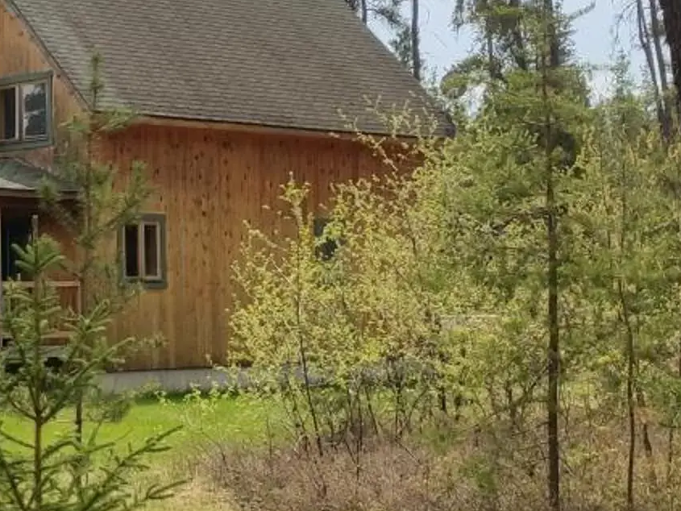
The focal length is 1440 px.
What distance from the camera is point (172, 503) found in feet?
38.1

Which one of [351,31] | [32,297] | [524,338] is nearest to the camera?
[32,297]

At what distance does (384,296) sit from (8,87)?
1110 cm

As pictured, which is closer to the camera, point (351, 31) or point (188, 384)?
point (188, 384)

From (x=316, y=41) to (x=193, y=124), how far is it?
17.8 feet

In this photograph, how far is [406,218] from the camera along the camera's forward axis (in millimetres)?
13618

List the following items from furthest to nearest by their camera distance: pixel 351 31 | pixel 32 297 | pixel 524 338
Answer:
pixel 351 31
pixel 524 338
pixel 32 297

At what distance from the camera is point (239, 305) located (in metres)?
20.5

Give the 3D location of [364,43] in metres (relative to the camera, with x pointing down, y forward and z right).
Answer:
(-3.91, 26.78, 0.40)

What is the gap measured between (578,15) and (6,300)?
20.9 ft

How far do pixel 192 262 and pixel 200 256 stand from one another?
0.17 m

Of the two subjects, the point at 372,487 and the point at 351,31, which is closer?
the point at 372,487

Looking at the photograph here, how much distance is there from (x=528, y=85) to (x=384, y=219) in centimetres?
384

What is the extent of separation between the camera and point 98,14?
22103 millimetres

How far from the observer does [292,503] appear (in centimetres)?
1132

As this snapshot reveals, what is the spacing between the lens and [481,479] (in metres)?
9.90

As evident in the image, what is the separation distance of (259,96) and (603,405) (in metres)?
12.2

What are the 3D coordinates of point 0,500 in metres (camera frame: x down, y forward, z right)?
(0.61, 3.48, -0.84)

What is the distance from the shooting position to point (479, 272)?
1040 cm

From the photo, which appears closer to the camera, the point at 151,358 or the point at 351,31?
the point at 151,358

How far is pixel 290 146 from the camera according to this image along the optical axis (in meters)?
23.0

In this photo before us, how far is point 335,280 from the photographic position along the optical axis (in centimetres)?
1233

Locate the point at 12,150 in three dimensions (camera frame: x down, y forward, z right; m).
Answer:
(-1.58, 21.18, -4.92)
